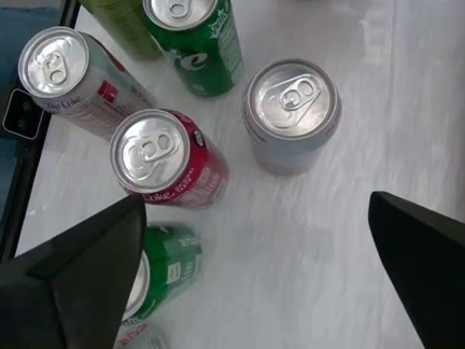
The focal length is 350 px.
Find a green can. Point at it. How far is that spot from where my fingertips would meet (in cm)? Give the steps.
Where the fingertips would meet: pixel (260, 214), depth ~ 10.9 cm
Green can: pixel (188, 9), depth ~ 24.2 cm
Ahead = object depth - fingertip depth = 24.2 - 10.9 = 13.3 cm
Right of the fingertips ~ -3.7 cm
Down from the fingertips ~ -12.0 cm
Straight-line distance = sqrt(ahead**2 + right**2 + down**2) = sqrt(13.3**2 + (-3.7)**2 + (-12.0)**2) = 18.3 cm
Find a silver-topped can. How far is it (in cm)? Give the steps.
Pixel: (291, 100)
Edge pixels: (248, 130), (340, 101)
Size in pixels = sqrt((340 - 248)**2 + (130 - 101)**2) = 96 px
Real size ~ 6.0 cm
Depth = focal length * real size / size in pixels = 350 * 6.0 / 96 = 21.9 cm
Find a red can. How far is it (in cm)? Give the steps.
Pixel: (167, 161)
Edge pixels: (165, 204), (174, 111)
Size in pixels = sqrt((174 - 165)**2 + (204 - 111)**2) = 93 px
Real size ~ 6.0 cm
Depth = focal length * real size / size in pixels = 350 * 6.0 / 93 = 22.6 cm
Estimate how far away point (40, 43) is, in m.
0.252
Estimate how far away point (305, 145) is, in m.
0.220
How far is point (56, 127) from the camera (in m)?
0.378
